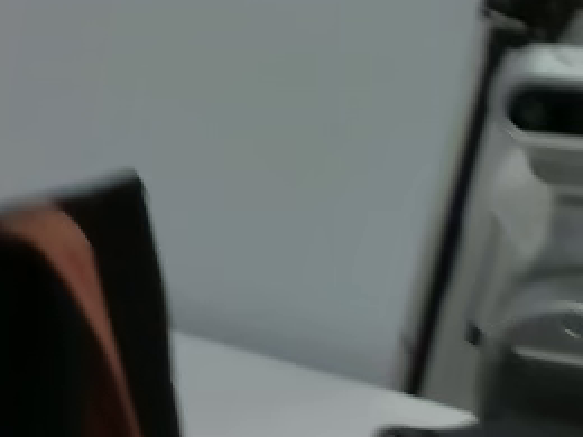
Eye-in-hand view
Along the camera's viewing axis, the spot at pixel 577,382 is 38 centimeters out.
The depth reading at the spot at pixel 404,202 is 91 centimeters.
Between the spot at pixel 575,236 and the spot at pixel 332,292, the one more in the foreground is the spot at pixel 575,236.
